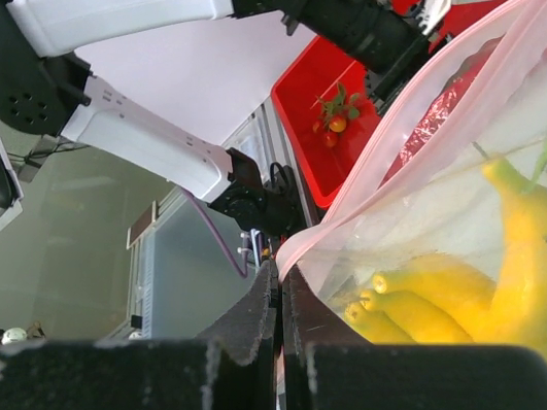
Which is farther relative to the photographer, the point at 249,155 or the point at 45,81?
the point at 249,155

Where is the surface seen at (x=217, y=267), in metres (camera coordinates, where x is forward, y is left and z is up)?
(0.745, 0.103, -0.116)

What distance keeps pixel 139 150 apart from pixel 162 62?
0.339 metres

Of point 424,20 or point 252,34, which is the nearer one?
point 424,20

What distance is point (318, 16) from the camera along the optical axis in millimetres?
381

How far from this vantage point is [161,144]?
1.547ft

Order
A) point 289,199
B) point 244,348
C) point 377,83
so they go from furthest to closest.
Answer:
1. point 289,199
2. point 377,83
3. point 244,348

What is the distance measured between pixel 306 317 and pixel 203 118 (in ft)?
2.638

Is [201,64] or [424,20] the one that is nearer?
[424,20]

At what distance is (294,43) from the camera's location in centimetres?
76.5

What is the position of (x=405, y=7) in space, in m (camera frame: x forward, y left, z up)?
(0.604, -0.197, 0.295)

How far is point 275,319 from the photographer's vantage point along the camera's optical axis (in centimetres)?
9.4

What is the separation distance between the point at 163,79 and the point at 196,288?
0.401 meters

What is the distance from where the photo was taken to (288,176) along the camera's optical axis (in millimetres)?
668

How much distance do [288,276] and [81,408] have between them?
96mm

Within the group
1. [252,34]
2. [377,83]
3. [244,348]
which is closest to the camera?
[244,348]

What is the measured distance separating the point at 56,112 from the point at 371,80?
0.324 meters

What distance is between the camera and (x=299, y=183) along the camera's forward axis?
0.649 m

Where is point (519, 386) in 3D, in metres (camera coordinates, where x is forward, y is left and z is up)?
(0.031, -0.020, -0.015)

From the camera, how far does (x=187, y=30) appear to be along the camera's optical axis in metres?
0.707

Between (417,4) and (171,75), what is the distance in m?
0.492

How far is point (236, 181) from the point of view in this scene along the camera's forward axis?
0.526 meters

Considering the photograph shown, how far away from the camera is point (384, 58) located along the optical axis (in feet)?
1.330
